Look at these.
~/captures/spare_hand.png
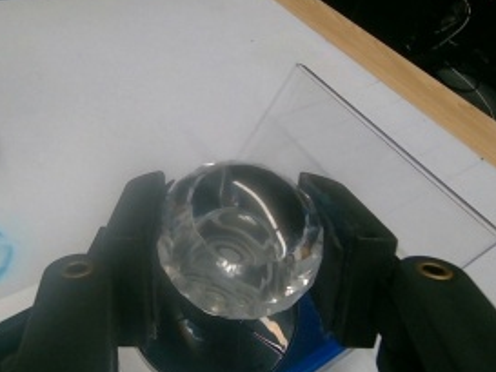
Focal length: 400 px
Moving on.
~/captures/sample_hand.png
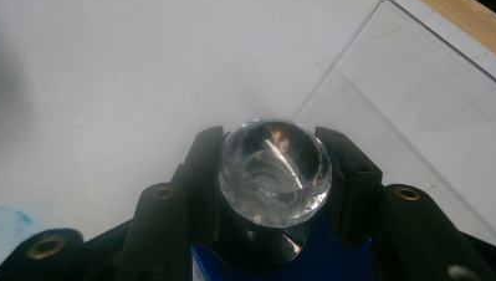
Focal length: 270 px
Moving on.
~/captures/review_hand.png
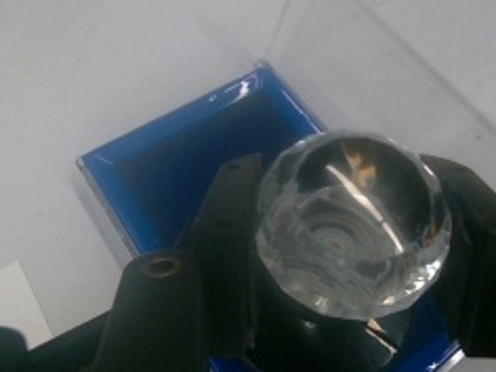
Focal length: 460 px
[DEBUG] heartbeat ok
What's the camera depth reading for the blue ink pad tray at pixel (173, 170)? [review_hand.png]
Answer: 6.9 inches from the camera.
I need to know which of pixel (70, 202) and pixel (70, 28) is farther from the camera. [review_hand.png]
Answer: Pixel (70, 28) is the farther one.
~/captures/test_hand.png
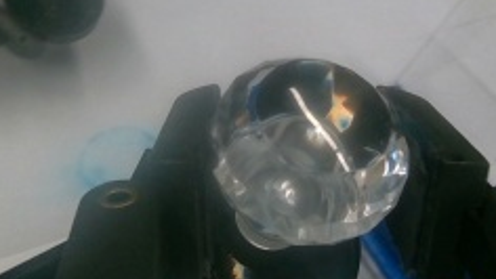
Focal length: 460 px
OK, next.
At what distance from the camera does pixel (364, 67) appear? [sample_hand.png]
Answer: Approximately 8.7 inches.
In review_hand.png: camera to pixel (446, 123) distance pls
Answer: It's 7.9 inches away.
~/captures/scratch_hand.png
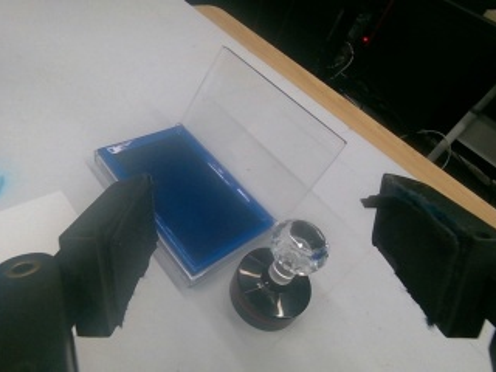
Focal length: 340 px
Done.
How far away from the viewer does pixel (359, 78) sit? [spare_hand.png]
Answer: About 16.3 inches.
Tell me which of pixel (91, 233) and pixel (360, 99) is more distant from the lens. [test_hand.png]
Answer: My answer is pixel (360, 99).
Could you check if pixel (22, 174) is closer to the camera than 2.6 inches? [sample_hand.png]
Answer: No
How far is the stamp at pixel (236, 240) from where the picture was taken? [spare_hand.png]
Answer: Its depth is about 3.4 inches.
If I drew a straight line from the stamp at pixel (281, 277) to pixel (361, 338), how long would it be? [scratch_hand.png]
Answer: Just about 3.3 inches.
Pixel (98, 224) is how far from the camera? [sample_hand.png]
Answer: I'd estimate 5.8 inches.
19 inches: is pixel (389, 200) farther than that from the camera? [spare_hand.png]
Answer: No
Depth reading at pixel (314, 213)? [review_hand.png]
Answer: It's about 3.5 inches away.
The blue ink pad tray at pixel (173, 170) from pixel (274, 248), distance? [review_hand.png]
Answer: Around 3.7 inches.
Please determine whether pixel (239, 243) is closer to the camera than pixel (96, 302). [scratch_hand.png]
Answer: No
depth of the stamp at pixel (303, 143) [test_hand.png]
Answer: It's 3.3 inches away.
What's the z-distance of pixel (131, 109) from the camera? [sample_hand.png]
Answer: Around 7.2 inches.
